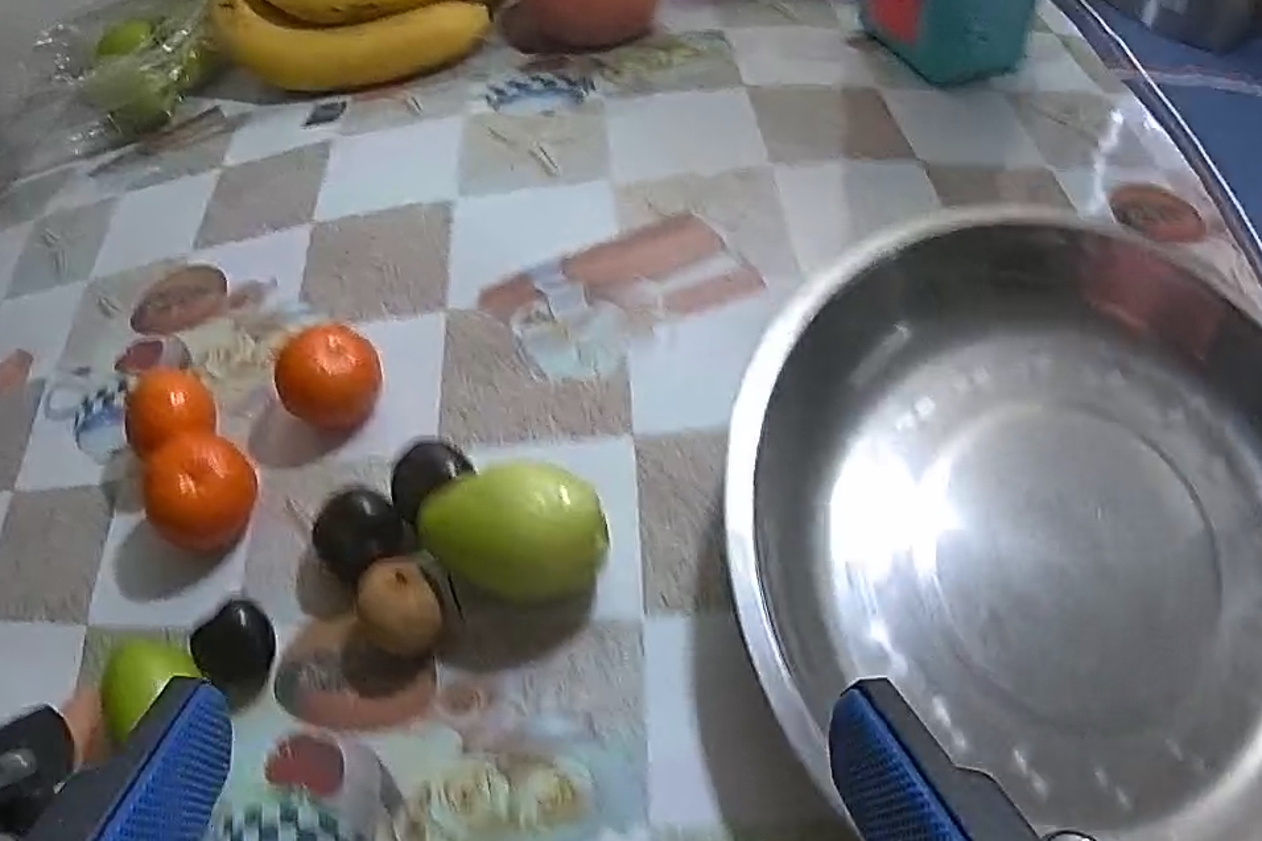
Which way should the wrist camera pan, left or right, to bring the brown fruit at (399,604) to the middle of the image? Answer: Left.
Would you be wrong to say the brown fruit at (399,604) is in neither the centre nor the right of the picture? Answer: No.
